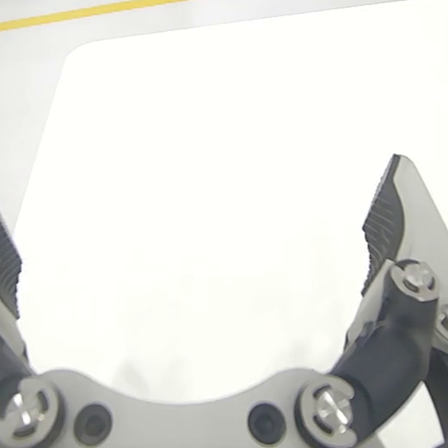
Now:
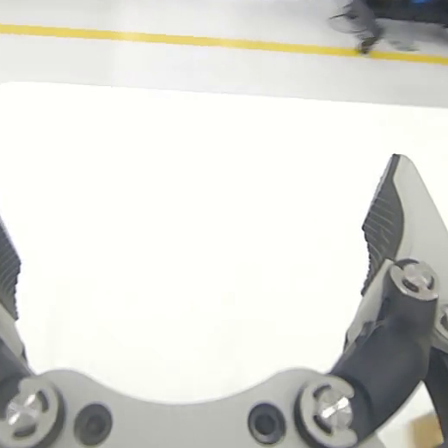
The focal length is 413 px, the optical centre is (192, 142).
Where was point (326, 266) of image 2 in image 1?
[445, 179]
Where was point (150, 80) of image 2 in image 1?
[233, 32]
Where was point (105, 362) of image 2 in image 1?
[202, 297]
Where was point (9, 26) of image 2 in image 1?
[91, 8]
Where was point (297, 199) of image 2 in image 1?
[402, 110]
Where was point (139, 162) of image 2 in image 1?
[217, 97]
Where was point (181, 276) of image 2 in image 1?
[274, 206]
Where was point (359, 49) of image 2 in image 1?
out of view
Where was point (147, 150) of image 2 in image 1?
[224, 84]
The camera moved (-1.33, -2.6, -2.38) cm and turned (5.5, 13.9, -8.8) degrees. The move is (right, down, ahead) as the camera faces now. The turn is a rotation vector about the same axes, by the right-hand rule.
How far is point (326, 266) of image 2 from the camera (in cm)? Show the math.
In image 1: (445, 179)
Lens distortion: too large to triangulate
Depth by eye: about 33.0 cm
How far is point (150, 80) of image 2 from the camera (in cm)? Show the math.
In image 1: (233, 32)
Lens distortion: small
With the camera's turn undone = (233, 32) rotated by (-5.5, -13.9, 8.8) degrees = (146, 73)
Disparity in y = 73 - 80 = -7 px, too small to triangulate
Depth by eye: about 180.4 cm
